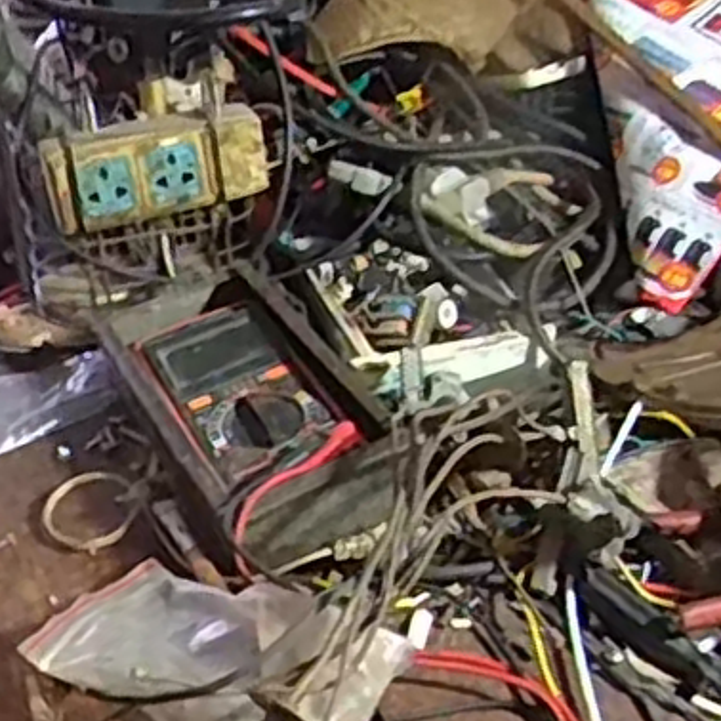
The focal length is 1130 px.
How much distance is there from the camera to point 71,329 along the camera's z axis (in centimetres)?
75.9

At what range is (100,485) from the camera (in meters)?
0.616

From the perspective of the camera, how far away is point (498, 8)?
33.06 inches

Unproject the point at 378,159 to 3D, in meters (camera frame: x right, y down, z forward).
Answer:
(0.012, -0.138, 0.779)

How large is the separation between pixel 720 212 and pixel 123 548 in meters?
0.428

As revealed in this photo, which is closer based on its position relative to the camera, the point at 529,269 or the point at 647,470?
the point at 647,470

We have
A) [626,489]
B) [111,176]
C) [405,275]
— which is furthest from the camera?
[405,275]

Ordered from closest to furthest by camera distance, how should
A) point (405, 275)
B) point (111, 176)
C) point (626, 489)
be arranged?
point (626, 489), point (111, 176), point (405, 275)

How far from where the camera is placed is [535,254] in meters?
0.731

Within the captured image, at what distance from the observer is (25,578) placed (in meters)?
0.562

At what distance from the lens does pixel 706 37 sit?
85.8cm

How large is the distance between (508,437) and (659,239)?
218mm

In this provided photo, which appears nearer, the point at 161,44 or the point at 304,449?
the point at 304,449

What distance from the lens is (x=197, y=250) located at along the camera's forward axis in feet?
2.707

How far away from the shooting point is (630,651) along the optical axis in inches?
21.17

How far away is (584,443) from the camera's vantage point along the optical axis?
596 mm

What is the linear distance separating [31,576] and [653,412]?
352 mm

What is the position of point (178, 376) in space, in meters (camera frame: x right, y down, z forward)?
(-0.105, 0.009, 0.647)

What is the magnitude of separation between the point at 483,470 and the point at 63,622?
24.8cm

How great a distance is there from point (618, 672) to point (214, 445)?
0.232 metres

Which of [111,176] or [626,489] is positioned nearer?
[626,489]

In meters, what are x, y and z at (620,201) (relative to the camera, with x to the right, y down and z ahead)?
(0.180, -0.110, 0.783)

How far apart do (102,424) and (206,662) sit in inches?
8.53
